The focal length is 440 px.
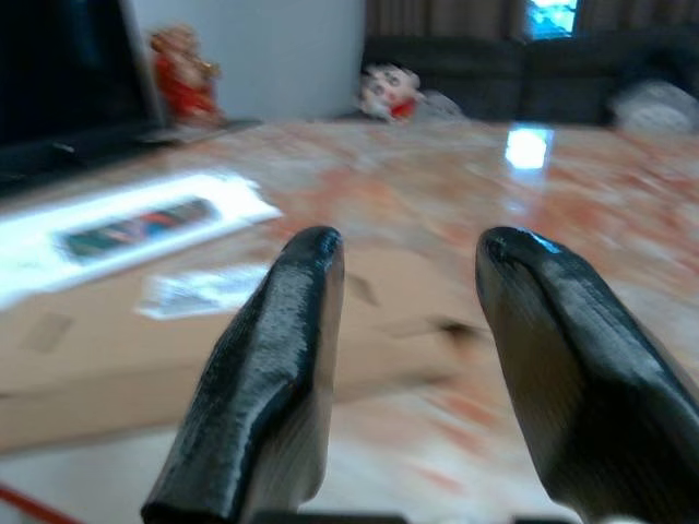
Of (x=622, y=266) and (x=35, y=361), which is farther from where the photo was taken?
(x=622, y=266)

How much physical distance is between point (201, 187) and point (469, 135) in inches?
20.54

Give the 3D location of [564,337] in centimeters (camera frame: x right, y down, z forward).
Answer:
(3.1, 1.2, 6.3)

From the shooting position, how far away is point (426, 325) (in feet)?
0.845

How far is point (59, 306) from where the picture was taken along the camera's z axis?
0.963 feet

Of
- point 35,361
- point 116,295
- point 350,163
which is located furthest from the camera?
point 350,163

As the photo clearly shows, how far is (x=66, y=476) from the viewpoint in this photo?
188 mm

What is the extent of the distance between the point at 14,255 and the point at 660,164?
728 millimetres

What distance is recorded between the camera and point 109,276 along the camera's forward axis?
0.356 meters

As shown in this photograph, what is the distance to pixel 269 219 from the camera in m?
0.453

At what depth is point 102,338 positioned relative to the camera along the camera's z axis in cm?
25.9

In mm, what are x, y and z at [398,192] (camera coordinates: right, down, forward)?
(55, -74, 514)

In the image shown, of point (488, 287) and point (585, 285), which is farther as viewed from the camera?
point (488, 287)

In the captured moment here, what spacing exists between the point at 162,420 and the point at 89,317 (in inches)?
4.48

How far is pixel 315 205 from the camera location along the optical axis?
1.592 feet

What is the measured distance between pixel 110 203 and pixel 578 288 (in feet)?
1.415

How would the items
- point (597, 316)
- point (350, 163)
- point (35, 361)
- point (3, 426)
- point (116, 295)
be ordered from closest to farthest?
point (597, 316) → point (3, 426) → point (35, 361) → point (116, 295) → point (350, 163)

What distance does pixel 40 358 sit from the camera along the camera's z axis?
0.796ft

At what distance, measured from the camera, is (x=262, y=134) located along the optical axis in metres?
0.874

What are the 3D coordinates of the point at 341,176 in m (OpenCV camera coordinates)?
(-0.013, -0.107, 0.589)

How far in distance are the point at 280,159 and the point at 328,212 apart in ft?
0.850

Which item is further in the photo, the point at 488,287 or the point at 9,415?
the point at 9,415

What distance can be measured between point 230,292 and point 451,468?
0.183 meters
